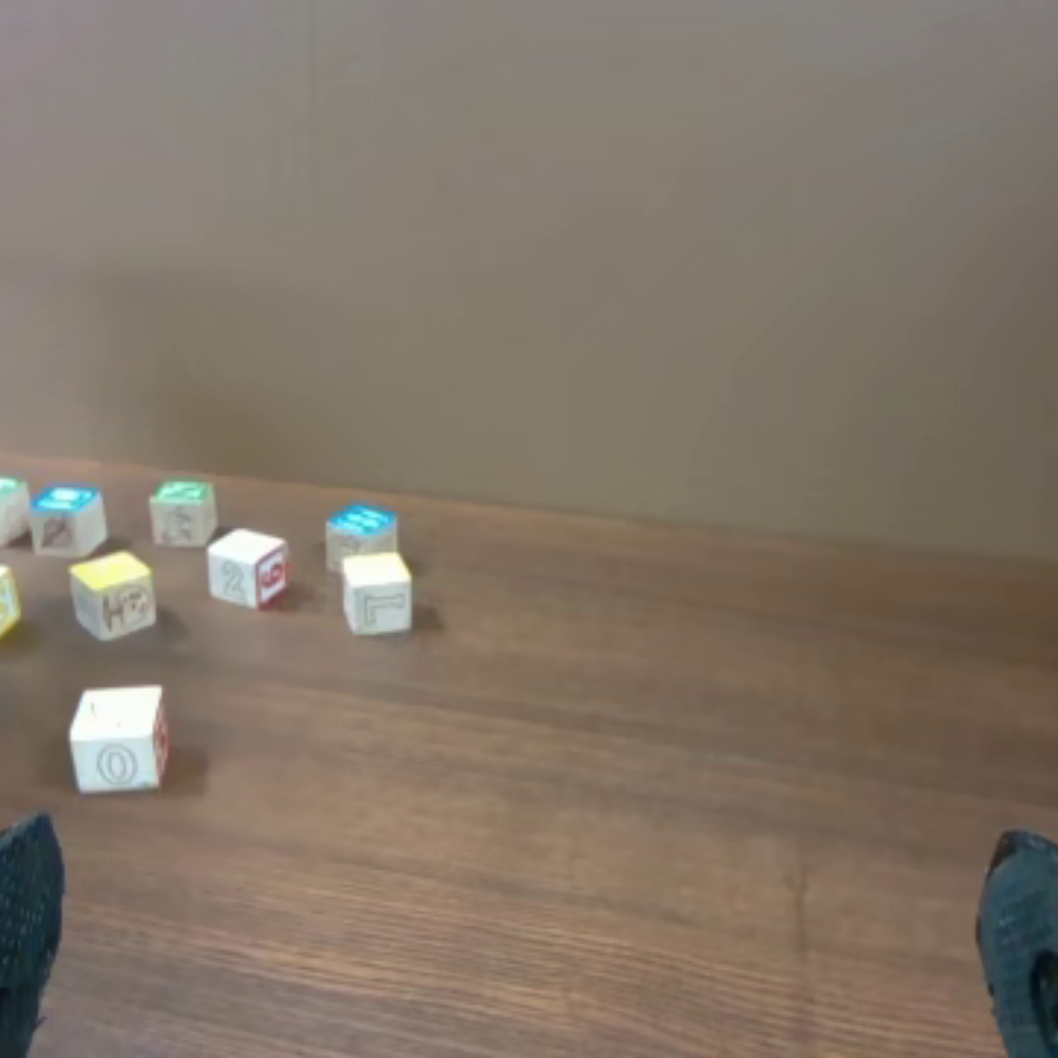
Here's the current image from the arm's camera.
**Question:** Suppose a robot drags the pale cube located at <116, 733> a little to the left. Relative to the image, is that toward the centre or away from the centre?
**Answer:** away from the centre

**Question:** To approach the pale cube located at <116, 733>, should a gripper at the image's centre head left or right in the picture?
**Answer:** left

